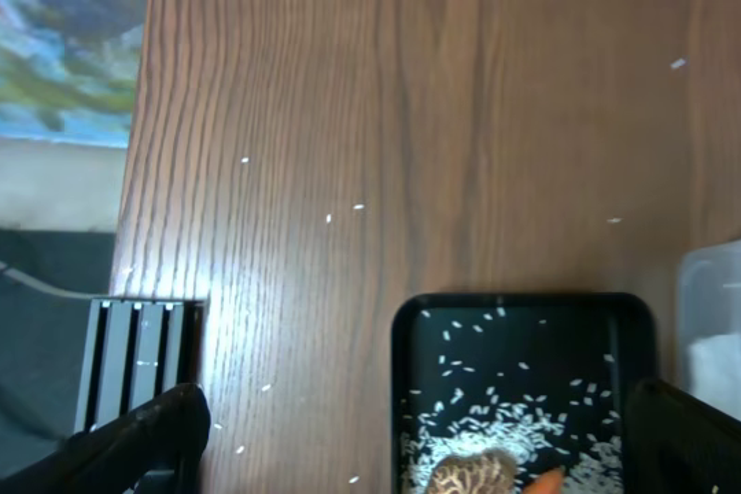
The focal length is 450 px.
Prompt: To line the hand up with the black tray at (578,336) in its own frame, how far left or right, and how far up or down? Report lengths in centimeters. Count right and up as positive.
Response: 12.3, -14.0

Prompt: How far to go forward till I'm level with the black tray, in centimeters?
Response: 20.7

